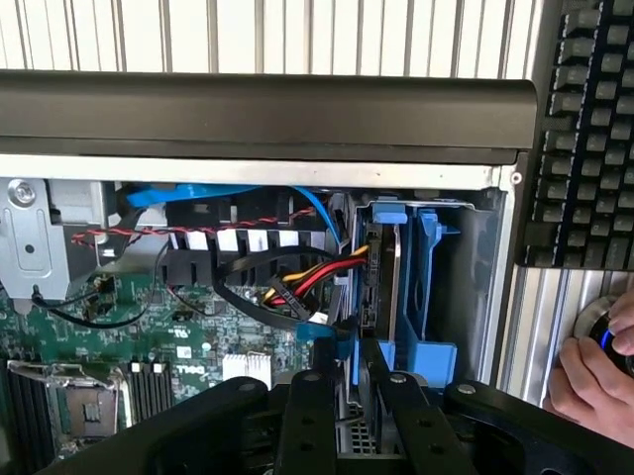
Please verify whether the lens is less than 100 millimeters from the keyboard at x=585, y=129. No
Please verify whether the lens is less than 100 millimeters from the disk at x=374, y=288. No
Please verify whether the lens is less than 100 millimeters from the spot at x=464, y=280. No
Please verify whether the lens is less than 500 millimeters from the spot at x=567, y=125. Yes
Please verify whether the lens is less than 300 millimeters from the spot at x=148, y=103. Yes
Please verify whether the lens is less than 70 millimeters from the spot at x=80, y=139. No
